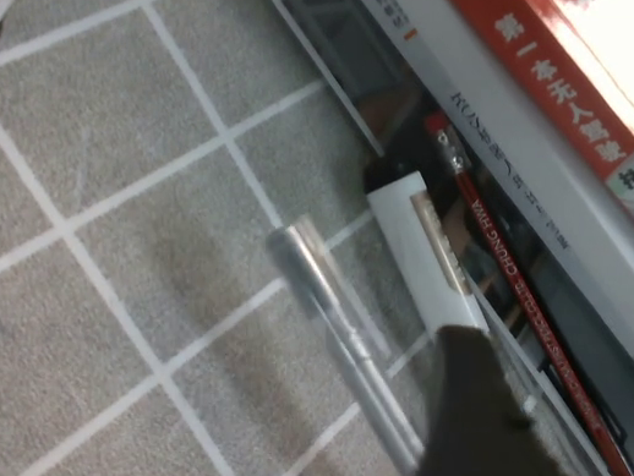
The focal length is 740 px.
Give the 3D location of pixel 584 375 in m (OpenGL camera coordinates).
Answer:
(0.083, -0.043, -0.233)

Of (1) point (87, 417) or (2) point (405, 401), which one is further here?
(2) point (405, 401)

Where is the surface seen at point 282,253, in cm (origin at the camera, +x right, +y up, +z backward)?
(-0.9, -0.4, -18.4)

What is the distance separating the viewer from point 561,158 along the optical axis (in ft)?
0.66

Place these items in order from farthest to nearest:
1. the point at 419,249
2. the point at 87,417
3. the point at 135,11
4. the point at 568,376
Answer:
the point at 568,376
the point at 419,249
the point at 135,11
the point at 87,417

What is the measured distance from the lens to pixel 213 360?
17.2 centimetres

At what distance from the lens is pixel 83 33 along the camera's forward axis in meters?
0.17

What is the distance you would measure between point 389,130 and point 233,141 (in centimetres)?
5.1

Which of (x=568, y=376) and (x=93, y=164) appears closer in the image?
(x=93, y=164)

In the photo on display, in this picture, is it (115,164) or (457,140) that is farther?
(457,140)

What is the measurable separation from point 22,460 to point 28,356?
0.066ft

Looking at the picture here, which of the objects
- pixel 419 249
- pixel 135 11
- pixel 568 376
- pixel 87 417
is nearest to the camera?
pixel 87 417

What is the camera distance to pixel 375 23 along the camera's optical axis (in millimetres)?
221

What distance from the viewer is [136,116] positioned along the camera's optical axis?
174 mm

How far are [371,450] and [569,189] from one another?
0.09 m

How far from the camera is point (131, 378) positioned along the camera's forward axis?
16.1 cm

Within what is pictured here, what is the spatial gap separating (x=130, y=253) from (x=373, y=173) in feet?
0.24

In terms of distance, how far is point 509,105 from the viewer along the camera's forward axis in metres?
0.20

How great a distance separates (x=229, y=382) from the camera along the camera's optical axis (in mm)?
173

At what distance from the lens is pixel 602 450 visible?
23.1 cm

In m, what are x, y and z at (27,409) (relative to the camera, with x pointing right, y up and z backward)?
(-0.057, -0.034, -0.149)

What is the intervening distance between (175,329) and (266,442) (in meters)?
0.03

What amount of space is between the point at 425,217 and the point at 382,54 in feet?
0.18
